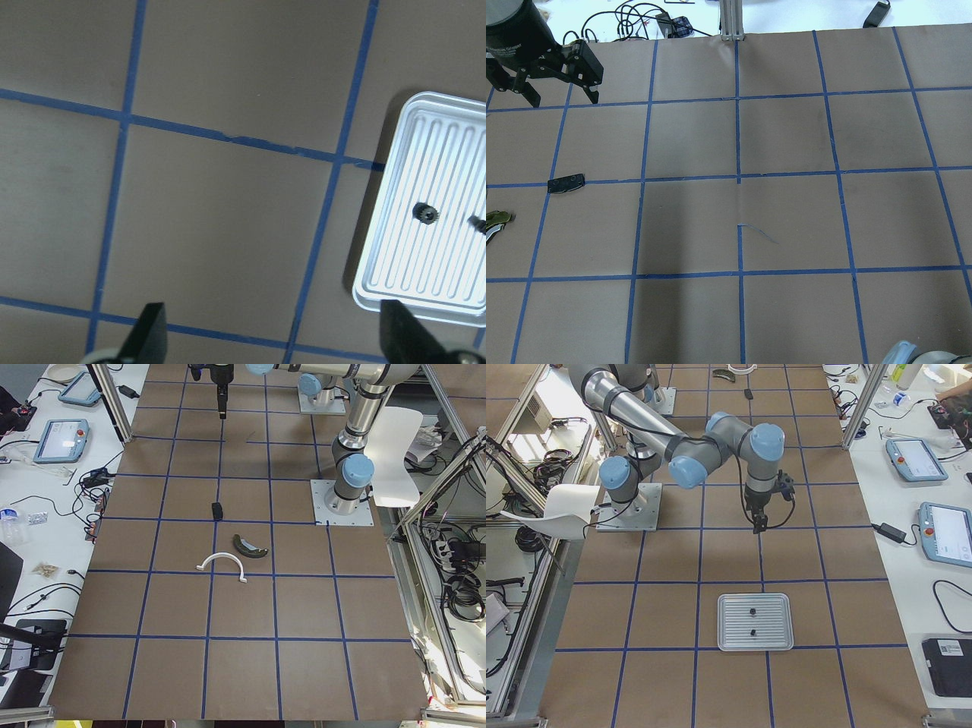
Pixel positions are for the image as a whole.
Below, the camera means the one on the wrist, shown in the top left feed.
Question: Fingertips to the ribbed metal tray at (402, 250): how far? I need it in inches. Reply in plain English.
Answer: I estimate 12.4 in.

